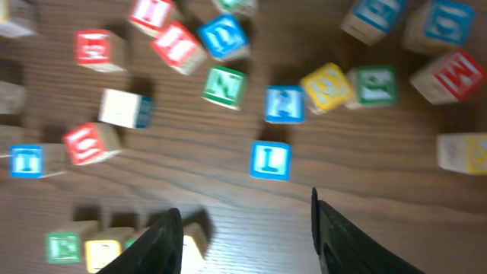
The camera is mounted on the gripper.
Question: Would turning the camera right reduce the error in centring the cube seen at 450,78?
Answer: yes

Question: Tapping the green block seen at 225,82 on its left side as the camera sees it: will that move the green block seen at 225,82 away from the yellow block seen at 325,84?
Answer: no

Question: If this image were projected onto a thin translucent screen, which side of the yellow block seen at 325,84 would the cube seen at 450,78 seem to be on, right or left, to someone standing behind the screen?
Answer: left

